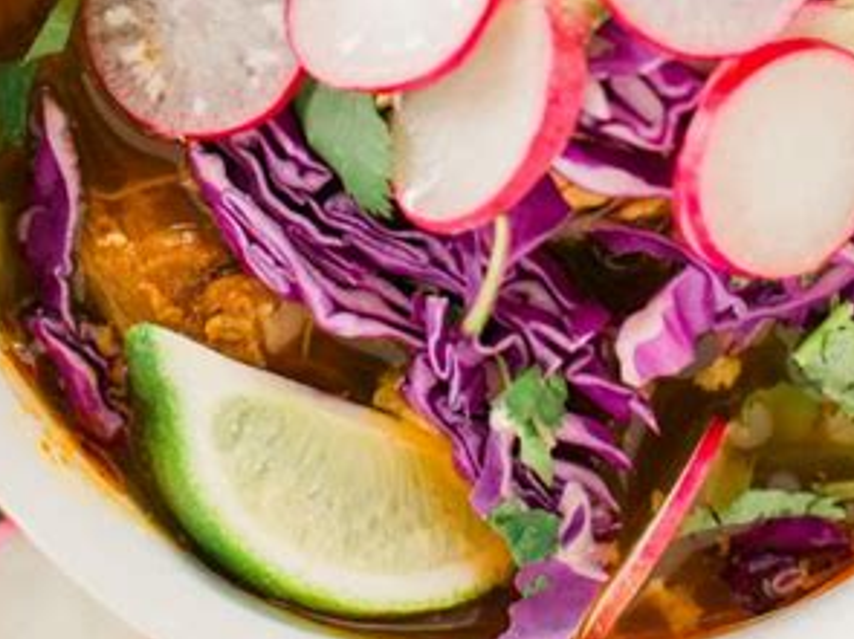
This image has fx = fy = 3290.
> How far apart, point to point, are the small purple cabbage piece at (56, 276) and the lime wedge at (308, 487)?
41 mm
> What's the camera's distance to the green herb bit at (351, 143)?
395 mm
> From the camera, how far is the lime wedge at (308, 487)?
400 mm
> Say how far the green herb bit at (351, 143) is from the point at (146, 342).
35 mm
> Estimate depth: the small purple cabbage piece at (56, 276).
406 mm
> Report the depth value at the point at (215, 458).
399 mm
> Could you estimate how far the point at (146, 342) is from the camera?
399 mm
